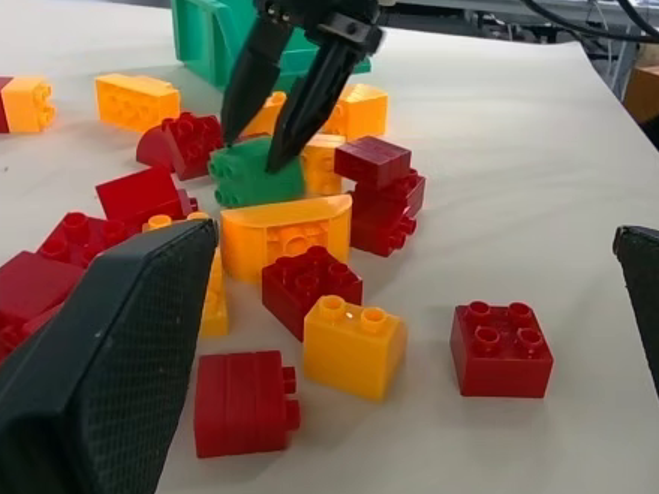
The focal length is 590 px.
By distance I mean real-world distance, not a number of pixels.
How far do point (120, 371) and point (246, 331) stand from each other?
0.160m

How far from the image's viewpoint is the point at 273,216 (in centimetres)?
24.9

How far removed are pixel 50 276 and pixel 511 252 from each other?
19.7 cm

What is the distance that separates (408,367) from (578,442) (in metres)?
0.060

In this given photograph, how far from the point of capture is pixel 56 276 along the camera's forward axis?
20.1 cm

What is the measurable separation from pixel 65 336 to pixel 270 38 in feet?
0.881

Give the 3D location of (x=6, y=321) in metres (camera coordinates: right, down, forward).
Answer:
(-0.096, 0.022, 0.185)

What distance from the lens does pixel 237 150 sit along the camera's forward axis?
0.294m

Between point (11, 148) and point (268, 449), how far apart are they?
288 millimetres

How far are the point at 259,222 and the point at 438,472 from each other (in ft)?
0.391

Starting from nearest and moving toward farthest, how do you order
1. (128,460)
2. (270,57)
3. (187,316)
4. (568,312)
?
1. (128,460)
2. (187,316)
3. (568,312)
4. (270,57)

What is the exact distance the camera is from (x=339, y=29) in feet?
0.897

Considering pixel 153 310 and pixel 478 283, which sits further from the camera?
pixel 478 283

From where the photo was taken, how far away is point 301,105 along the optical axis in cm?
28.5

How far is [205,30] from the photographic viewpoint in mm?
484

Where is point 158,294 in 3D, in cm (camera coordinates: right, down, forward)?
(-2.2, 0.6, 7.7)

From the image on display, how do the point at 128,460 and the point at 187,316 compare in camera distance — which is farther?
the point at 187,316

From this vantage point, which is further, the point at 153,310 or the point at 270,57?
the point at 270,57

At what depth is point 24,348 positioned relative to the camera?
6.6cm

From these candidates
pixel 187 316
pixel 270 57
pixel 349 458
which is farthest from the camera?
pixel 270 57

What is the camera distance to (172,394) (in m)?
0.086

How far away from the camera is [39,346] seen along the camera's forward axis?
6.5cm

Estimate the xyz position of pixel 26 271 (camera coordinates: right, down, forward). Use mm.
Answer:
(-99, 8, 202)
